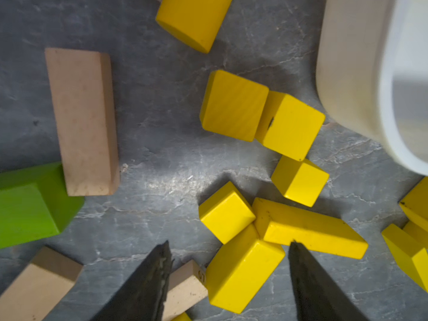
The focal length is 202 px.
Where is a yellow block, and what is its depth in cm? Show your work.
Location: (243, 272)
Opposite edges: (212, 304), (262, 239)
Apparent size = √((262 − 212)² + (304 − 239)²) = 82 px
Real size ≈ 5.7 cm
Distance = focal length × real size ÷ apparent size = 202 × 5.7 ÷ 82 = 14.0 cm
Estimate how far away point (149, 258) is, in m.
0.080
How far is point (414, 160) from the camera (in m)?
0.090
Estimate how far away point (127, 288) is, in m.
0.067
